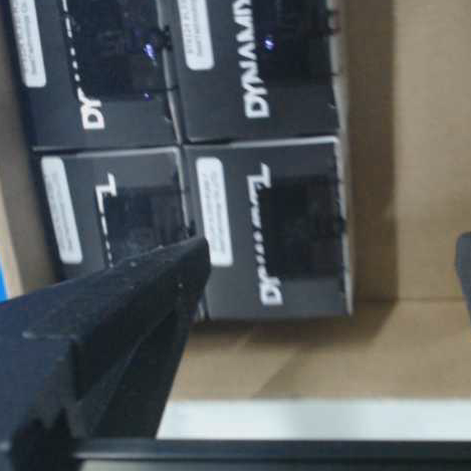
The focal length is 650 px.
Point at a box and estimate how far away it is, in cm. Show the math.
Pixel: (269, 205)
Opposite edges: (264, 143), (276, 318)
Apparent size = √((276 − 264)² + (318 − 143)²) = 175 px
Physical size ≈ 5.9 cm
Distance from the camera = focal length × physical size / apparent size = 650 × 5.9 / 175 = 21.9 cm
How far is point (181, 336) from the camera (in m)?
0.138
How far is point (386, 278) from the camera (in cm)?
26.6
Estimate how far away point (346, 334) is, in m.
0.249
